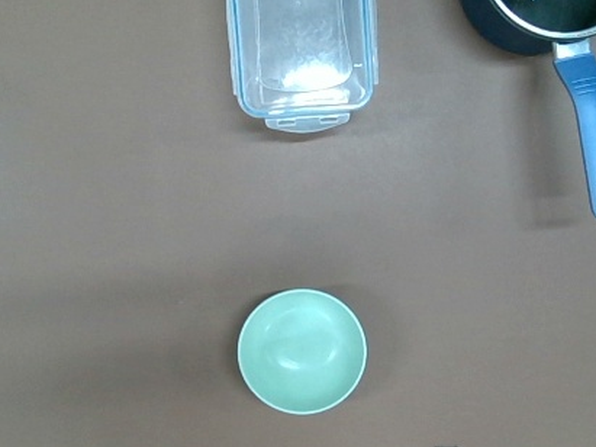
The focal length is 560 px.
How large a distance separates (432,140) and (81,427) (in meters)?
0.514

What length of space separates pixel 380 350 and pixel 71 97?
1.437ft

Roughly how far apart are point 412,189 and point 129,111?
0.318m

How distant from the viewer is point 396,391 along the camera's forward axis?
0.633 m

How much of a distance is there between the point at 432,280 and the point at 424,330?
57 millimetres

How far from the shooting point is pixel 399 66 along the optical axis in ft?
2.002

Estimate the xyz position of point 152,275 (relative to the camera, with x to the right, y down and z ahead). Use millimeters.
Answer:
(-161, 58, 625)

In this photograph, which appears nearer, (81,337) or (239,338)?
(239,338)

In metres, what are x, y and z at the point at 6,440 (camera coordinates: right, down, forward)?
(-0.338, 0.251, 0.637)

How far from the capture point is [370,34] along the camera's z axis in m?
0.544

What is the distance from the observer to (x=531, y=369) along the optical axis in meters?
0.631

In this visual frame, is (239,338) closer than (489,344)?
Yes

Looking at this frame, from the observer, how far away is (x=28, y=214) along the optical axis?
62.0cm

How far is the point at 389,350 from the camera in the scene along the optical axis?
631 millimetres

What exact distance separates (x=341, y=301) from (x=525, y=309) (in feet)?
0.687

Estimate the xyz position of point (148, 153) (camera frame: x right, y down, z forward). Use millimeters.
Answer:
(-162, -76, 616)

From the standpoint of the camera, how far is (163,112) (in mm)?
613

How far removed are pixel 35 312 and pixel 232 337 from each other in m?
0.223

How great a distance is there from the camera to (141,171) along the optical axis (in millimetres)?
617

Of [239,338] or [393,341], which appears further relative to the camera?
[393,341]

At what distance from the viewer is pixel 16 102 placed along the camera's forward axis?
24.10 inches
